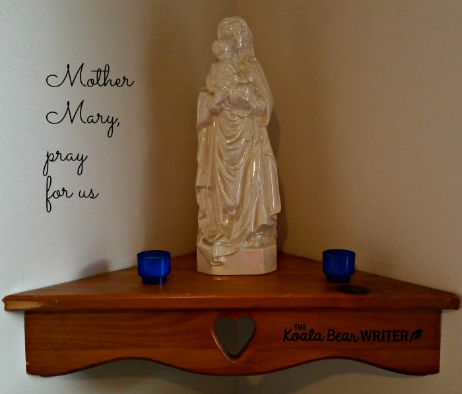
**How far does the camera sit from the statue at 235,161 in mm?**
roughly 986 mm

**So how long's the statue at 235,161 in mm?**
roughly 367 mm

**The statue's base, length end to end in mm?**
roughly 111 mm

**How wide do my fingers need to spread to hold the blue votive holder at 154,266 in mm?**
roughly 45 mm

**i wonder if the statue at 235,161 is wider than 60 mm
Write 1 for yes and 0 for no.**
1

